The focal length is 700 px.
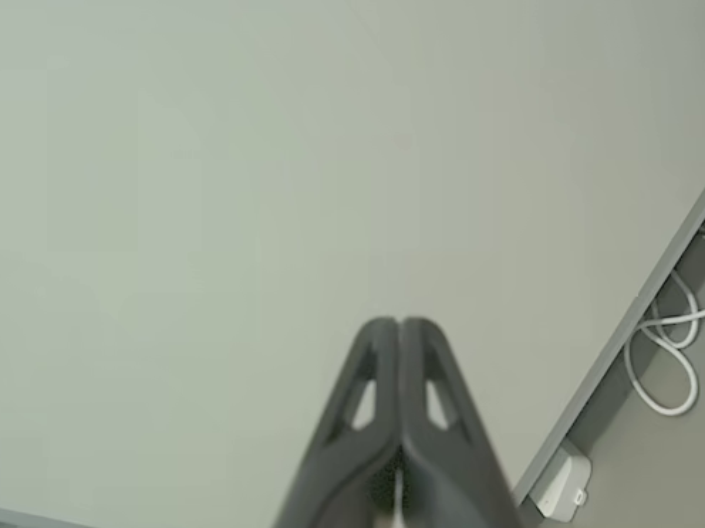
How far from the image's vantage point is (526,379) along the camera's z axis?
79.5cm

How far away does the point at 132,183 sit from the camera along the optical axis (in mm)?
675

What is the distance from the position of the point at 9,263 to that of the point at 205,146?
236 millimetres

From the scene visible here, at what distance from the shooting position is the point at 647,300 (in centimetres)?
74.7

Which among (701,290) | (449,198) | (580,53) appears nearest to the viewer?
(580,53)

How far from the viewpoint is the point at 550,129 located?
0.66m

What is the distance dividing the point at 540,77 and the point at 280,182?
0.861 feet

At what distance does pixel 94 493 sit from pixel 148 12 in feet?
1.88

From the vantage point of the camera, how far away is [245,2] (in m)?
0.60

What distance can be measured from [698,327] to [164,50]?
620 mm

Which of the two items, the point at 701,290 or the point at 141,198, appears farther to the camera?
the point at 701,290

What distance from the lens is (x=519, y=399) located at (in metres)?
0.81

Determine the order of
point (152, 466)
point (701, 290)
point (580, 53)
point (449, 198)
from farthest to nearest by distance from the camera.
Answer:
point (152, 466), point (701, 290), point (449, 198), point (580, 53)

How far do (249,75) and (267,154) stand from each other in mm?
73

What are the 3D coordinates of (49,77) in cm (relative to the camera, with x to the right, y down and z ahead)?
(-26.3, -16.2, 62.9)

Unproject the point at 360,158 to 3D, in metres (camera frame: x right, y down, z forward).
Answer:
(0.007, -0.100, 0.667)

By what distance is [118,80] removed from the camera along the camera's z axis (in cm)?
63.1

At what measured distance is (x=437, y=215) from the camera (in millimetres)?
695

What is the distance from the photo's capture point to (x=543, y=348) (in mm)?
776

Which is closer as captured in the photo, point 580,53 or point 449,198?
point 580,53

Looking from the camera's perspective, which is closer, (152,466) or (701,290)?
(701,290)

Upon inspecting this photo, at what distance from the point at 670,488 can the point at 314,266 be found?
0.45m

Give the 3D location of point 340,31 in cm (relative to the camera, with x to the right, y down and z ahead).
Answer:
(-1.0, -20.1, 61.5)
